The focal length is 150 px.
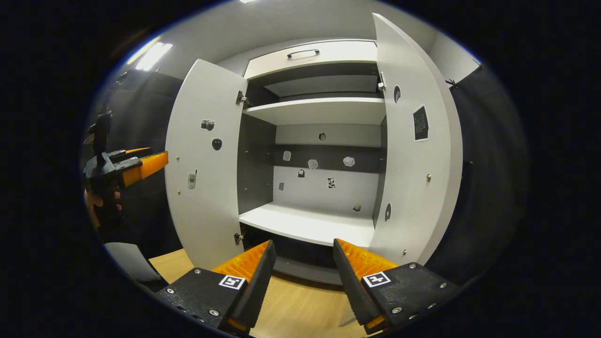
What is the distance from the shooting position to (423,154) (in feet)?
0.41

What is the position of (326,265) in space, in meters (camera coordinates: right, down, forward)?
(0.105, 0.446, 0.511)

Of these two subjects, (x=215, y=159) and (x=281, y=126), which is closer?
(x=215, y=159)

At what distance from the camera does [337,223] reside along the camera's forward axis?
54.1 centimetres

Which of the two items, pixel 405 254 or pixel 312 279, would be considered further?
pixel 312 279

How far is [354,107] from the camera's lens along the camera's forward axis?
0.38m

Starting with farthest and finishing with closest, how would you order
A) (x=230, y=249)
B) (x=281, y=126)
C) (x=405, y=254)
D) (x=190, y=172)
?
(x=281, y=126), (x=230, y=249), (x=190, y=172), (x=405, y=254)

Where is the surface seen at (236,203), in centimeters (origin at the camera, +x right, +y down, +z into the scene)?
(-25.6, 13.6, 54.0)

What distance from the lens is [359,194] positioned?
60.4cm

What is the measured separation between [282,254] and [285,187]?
37.5cm

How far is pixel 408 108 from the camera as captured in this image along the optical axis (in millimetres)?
154

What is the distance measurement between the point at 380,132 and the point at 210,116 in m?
0.62

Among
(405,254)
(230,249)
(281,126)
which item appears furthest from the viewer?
(281,126)

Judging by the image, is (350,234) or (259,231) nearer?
(350,234)

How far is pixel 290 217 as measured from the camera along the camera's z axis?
0.59 m

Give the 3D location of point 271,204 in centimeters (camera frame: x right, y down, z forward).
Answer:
(-15.5, 18.4, 73.9)

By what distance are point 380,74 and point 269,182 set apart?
69.7cm

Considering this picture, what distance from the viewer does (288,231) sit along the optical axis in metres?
0.47

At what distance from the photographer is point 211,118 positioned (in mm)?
388

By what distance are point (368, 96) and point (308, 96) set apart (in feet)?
0.94

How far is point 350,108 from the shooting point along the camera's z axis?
396mm

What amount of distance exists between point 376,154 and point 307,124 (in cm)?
33.7

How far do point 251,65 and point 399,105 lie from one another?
0.64 m
